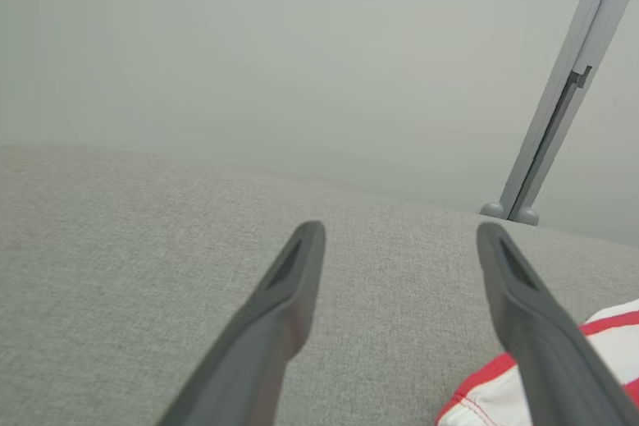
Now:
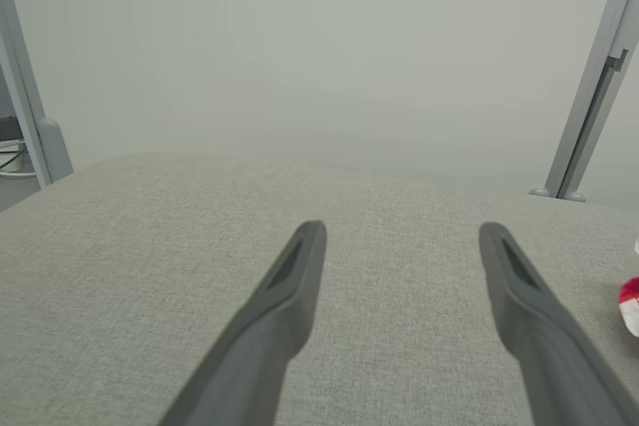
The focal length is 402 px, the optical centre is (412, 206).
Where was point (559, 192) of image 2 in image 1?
[514, 207]
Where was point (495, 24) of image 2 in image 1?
[457, 26]
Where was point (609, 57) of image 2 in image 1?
[572, 72]
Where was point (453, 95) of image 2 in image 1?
[408, 99]
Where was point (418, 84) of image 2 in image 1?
[372, 84]
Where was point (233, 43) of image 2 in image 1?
[163, 20]
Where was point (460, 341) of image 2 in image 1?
[382, 415]
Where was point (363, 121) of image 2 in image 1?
[310, 119]
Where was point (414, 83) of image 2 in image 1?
[367, 82]
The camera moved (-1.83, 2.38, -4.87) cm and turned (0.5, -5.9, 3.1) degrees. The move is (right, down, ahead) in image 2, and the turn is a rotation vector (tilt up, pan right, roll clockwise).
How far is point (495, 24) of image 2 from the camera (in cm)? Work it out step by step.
Match in image 1: (457, 26)
Lens distortion: small
Without the rotation = (457, 26) rotated by (-0.5, 5.9, -3.1) degrees = (489, 24)
Shift in x = 489 - 495 = -6 px, too small to triangulate
Depth by eye ≈ 62.6 cm
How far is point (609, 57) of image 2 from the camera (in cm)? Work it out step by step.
Match in image 1: (572, 72)
Lens distortion: small
Without the rotation = (572, 72) rotated by (-0.5, 5.9, -3.1) degrees = (614, 60)
Shift in x = 614 - 609 = 5 px, too small to triangulate
Depth by eye ≈ 65.2 cm
